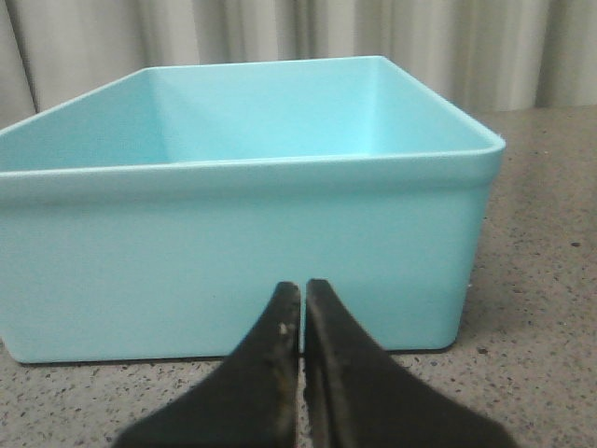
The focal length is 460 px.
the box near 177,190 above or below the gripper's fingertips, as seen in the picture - Above.
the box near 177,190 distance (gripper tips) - 92 millimeters.
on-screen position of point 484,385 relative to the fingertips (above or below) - Below.
